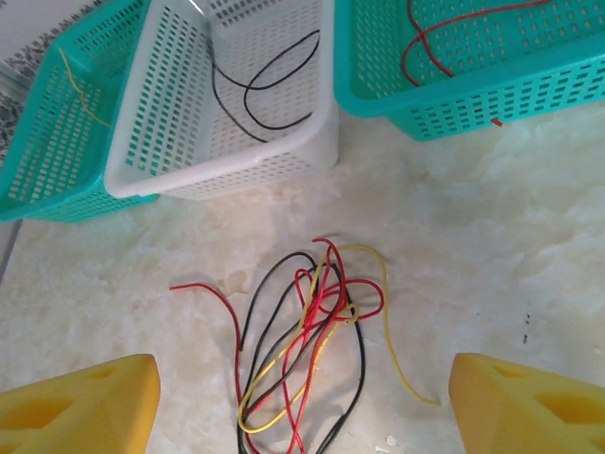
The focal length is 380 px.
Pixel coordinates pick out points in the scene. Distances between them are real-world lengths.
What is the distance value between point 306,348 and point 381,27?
30.2cm

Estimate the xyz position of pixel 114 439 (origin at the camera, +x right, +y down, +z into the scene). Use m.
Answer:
(-0.037, 0.041, 0.072)

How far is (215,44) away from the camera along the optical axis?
55.1 cm

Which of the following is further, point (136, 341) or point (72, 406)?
point (136, 341)

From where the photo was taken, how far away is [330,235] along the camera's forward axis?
363mm

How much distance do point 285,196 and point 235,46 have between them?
0.901 feet

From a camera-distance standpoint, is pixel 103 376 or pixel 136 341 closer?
pixel 103 376

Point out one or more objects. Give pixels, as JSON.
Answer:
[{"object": "cables", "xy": [316, 308]}]

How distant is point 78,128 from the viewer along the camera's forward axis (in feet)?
2.085

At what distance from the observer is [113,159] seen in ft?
1.321

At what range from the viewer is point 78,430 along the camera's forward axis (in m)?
0.061

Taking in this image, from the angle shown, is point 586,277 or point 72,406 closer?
point 72,406

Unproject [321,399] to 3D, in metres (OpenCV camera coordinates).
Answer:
(0.016, 0.144, 0.310)

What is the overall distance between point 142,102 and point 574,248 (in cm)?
45.7

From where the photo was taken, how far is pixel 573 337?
0.804ft

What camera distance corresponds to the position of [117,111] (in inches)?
17.13

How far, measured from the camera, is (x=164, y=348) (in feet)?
1.352

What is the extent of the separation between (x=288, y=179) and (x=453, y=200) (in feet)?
0.561
